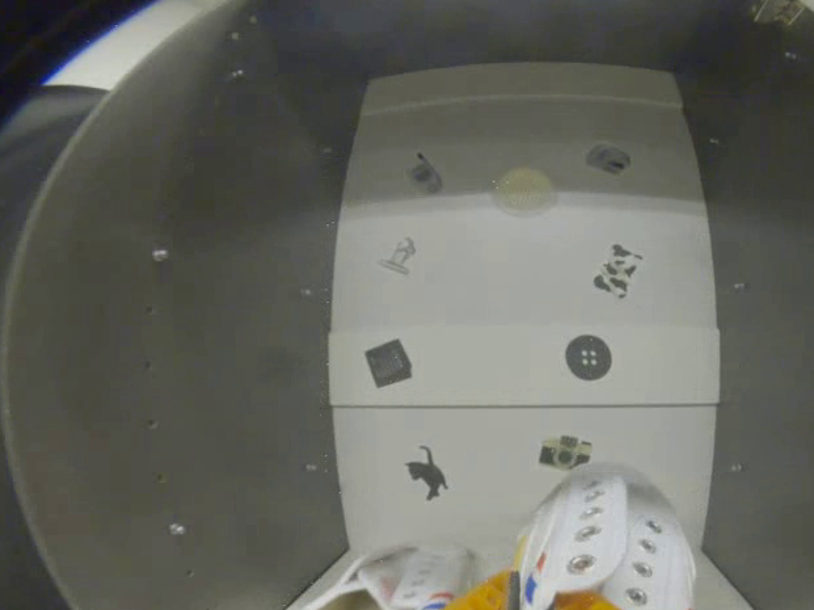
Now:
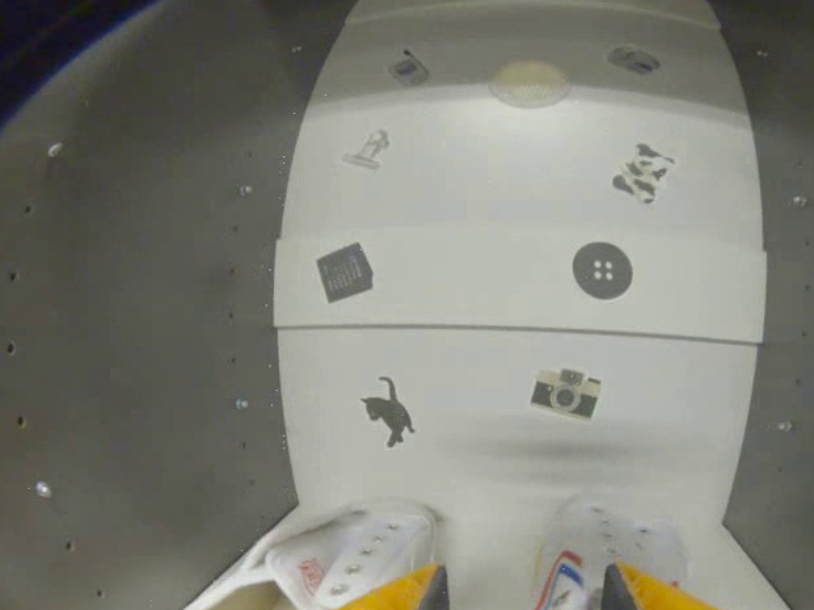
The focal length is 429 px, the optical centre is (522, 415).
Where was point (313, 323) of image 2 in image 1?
[364, 403]
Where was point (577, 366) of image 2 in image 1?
[573, 433]
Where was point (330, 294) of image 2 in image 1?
[378, 381]
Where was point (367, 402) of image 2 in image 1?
[409, 465]
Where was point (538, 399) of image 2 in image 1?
[543, 459]
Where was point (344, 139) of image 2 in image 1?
[377, 245]
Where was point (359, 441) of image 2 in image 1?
[403, 496]
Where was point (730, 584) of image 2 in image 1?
[706, 595]
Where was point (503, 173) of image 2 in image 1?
[508, 280]
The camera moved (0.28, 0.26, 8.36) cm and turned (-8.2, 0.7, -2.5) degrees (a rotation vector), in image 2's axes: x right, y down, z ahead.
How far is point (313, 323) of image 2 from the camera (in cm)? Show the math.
In image 1: (364, 403)
Lens distortion: too large to triangulate
Depth by eye ≈ 26.6 cm
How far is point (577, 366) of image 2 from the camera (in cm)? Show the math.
In image 1: (573, 433)
Lens distortion: small
Corrected for the turn = (573, 433) rotated by (8.2, -0.7, 2.5) degrees = (568, 374)
Parallax in x = 568 − 577 = -9 px, too small to triangulate
Depth by eye ≈ 27.3 cm
